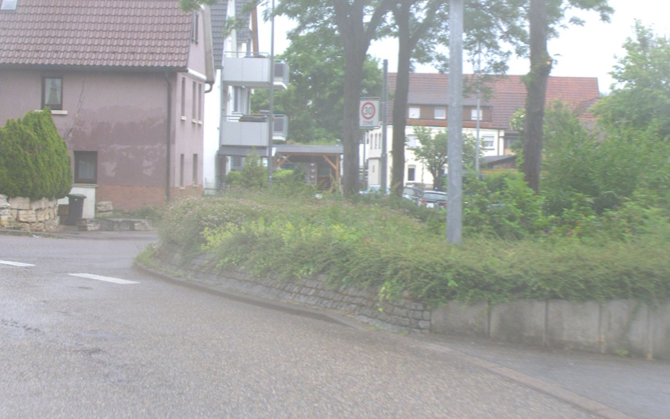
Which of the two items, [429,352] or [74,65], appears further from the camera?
[74,65]

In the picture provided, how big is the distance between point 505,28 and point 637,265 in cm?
1118

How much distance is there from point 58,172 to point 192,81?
11585 millimetres

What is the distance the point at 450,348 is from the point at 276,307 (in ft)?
11.6

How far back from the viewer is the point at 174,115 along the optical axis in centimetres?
5007

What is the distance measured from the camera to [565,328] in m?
13.4

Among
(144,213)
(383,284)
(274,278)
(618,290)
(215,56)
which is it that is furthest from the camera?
(215,56)

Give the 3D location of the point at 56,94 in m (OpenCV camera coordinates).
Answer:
(-9.09, -3.73, 50.33)

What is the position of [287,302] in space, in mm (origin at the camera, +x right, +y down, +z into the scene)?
(-485, 938, 15711)

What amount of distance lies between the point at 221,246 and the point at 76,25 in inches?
1324

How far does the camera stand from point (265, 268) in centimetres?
1694

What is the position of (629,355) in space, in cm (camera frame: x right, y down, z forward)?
(259, 128, 1359)

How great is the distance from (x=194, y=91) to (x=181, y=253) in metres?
31.0

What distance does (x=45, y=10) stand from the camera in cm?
5141

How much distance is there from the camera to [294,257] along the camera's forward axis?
16.6 metres

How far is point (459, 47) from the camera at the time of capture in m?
30.9

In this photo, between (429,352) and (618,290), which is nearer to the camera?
(429,352)

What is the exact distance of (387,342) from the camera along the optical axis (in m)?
13.2

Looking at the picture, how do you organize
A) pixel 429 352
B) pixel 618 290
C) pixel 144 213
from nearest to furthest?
pixel 429 352 → pixel 618 290 → pixel 144 213

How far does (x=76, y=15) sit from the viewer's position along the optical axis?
51253mm

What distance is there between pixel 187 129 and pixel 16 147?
38.7 ft

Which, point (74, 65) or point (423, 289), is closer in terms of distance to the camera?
point (423, 289)

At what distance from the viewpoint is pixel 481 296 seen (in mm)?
13372
